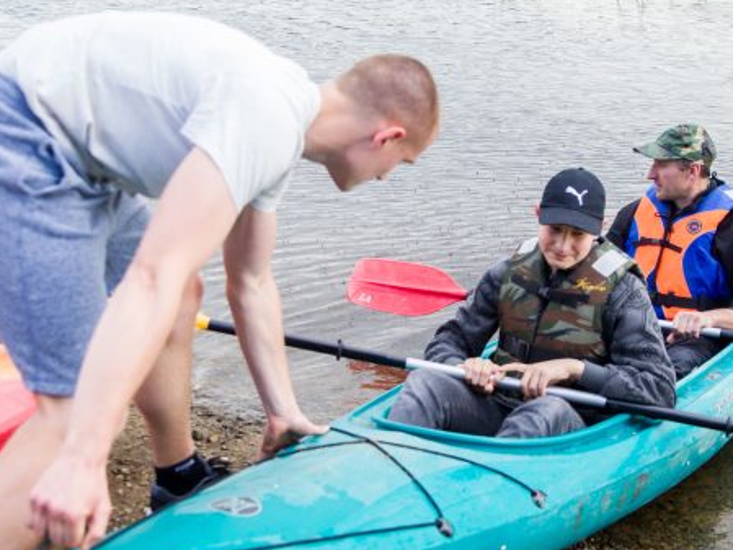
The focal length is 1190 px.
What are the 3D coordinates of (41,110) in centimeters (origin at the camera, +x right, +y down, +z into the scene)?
(-72, -37, 269)

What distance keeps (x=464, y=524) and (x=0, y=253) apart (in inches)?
70.1

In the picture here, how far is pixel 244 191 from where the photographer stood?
244cm

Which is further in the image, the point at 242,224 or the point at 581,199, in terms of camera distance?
the point at 581,199

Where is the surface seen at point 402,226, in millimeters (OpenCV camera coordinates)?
(271, -365, 8916)

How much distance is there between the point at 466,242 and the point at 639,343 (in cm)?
404

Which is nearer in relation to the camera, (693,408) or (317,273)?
(693,408)

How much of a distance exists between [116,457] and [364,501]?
1609mm

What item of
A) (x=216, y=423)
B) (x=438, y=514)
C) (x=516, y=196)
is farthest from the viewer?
(x=516, y=196)

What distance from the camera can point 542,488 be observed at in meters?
4.16

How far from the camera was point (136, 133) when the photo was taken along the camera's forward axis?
2655 millimetres

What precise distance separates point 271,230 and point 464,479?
1289mm

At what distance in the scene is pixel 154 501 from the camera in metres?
3.80

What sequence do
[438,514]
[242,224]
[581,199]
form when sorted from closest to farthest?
[242,224], [438,514], [581,199]

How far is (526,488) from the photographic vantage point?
410 centimetres

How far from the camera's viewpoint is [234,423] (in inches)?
223

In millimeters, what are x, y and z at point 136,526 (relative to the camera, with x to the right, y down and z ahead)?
(-611, 670, 3195)

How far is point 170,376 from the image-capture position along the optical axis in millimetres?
3500

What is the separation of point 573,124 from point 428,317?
17.2ft

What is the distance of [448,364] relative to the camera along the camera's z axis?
15.7ft

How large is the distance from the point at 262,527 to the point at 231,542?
125 mm

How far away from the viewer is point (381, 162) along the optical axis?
2.79 metres

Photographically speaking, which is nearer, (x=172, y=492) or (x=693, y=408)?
(x=172, y=492)
